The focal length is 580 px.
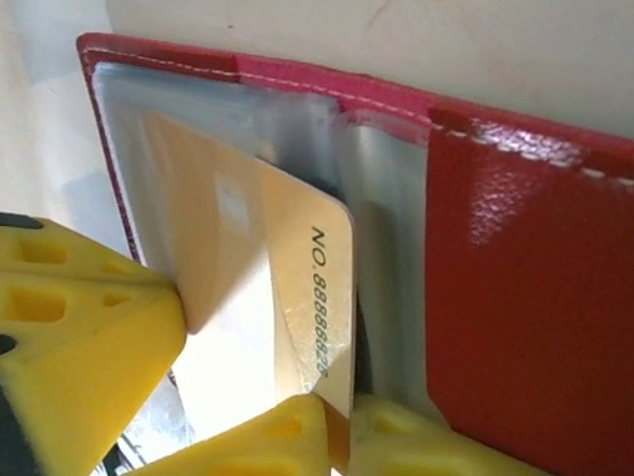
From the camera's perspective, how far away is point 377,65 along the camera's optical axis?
7.1 cm

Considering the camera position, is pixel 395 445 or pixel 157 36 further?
pixel 157 36

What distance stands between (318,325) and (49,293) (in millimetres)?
57

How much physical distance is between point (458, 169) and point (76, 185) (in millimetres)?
165

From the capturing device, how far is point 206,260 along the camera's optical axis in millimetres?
110

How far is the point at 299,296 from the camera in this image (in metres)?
0.087

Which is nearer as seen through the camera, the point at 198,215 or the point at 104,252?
the point at 198,215

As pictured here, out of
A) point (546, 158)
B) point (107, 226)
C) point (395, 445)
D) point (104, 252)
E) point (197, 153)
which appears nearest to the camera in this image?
point (546, 158)

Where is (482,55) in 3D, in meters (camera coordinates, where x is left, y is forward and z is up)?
(-0.017, 0.059, 0.019)

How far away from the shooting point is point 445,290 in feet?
0.228

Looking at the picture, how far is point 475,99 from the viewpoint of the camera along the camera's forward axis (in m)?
0.062

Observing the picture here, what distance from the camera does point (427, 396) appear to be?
0.263 feet

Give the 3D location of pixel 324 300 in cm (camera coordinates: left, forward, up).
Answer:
(-0.1, 8.1, -0.9)

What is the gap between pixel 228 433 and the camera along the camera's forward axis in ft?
0.257

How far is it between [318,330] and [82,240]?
6.9 centimetres

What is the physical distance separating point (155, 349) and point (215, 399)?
0.086 feet

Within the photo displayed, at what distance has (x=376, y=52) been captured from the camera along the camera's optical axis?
0.070 m
